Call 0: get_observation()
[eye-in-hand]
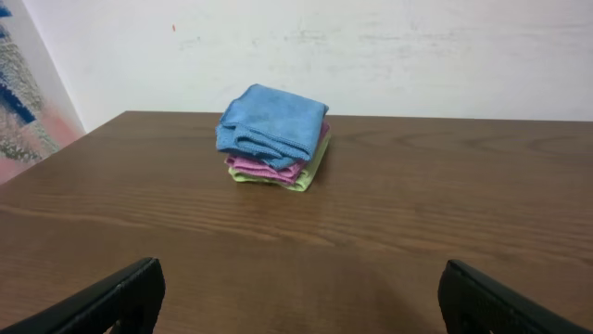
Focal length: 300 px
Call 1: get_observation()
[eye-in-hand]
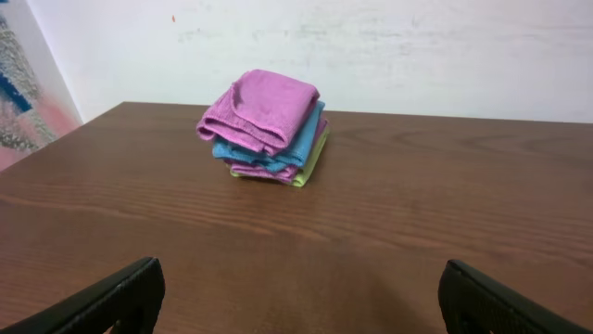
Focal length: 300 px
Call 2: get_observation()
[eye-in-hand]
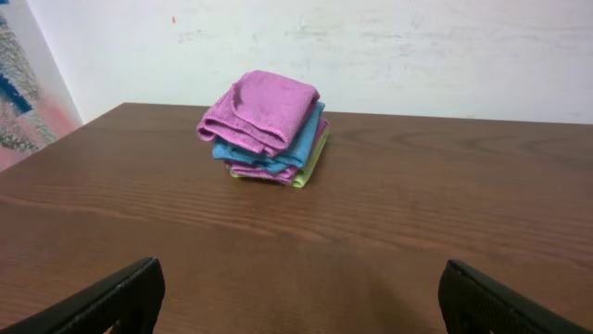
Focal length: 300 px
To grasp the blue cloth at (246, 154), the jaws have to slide left.
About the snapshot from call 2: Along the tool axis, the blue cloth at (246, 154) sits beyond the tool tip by 11 inches.
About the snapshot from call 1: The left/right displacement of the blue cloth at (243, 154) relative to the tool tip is 3 inches left.
